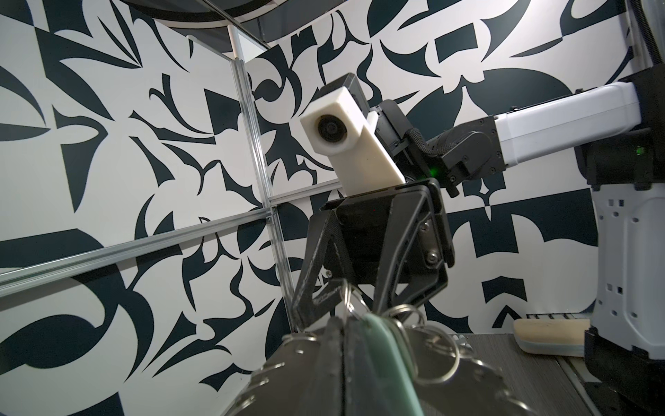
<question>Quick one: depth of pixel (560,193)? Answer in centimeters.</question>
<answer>55.8</answer>
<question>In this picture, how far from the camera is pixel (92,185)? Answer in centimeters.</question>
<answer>43.8</answer>
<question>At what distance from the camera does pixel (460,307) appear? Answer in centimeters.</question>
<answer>66.8</answer>
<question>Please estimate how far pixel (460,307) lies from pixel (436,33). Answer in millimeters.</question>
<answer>711</answer>
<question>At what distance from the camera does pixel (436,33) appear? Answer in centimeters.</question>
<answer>61.8</answer>
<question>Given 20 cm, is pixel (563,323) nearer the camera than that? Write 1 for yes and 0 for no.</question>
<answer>0</answer>
